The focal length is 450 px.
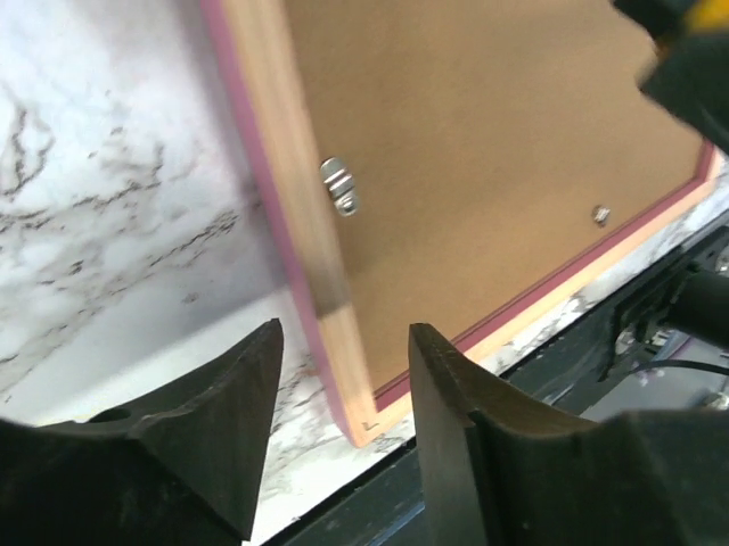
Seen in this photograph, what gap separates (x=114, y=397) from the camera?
0.150 meters

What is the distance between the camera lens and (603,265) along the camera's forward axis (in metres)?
0.282

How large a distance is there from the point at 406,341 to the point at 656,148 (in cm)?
21.1

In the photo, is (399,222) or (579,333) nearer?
(399,222)

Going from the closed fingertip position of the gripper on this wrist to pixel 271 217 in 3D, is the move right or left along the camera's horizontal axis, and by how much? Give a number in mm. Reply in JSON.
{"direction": "left", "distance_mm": 27}

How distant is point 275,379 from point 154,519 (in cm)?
7.7

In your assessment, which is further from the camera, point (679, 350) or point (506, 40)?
point (679, 350)

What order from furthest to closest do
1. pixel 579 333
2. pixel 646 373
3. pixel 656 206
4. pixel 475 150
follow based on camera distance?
pixel 646 373
pixel 579 333
pixel 656 206
pixel 475 150

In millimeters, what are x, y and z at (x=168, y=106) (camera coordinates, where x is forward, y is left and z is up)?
(125, 57, 49)

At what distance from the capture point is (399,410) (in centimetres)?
21.3

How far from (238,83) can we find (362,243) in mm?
73

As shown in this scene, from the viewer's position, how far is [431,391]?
0.101 m

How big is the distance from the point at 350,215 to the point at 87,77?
8.7cm

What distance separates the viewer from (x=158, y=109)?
12.4 cm

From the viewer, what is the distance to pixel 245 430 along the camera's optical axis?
0.101 m

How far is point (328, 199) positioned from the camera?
0.155 metres

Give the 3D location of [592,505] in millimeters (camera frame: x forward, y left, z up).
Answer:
(40, -20, -21)

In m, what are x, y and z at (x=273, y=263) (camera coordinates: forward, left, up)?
(0.166, 0.035, 0.006)

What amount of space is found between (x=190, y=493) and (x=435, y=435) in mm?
50

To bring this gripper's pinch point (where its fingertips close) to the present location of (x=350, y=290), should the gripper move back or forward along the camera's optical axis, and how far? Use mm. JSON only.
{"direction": "forward", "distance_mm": 29}

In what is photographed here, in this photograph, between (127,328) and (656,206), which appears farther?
(656,206)

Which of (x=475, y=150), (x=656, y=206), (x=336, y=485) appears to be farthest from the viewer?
(x=656, y=206)

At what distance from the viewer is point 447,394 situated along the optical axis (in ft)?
0.287

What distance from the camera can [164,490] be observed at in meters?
0.060

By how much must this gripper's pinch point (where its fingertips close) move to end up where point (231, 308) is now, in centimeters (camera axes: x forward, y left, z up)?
(1.4, 4.3, 0.8)

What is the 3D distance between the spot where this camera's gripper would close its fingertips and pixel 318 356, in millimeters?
42

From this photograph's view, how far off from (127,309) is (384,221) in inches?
3.74
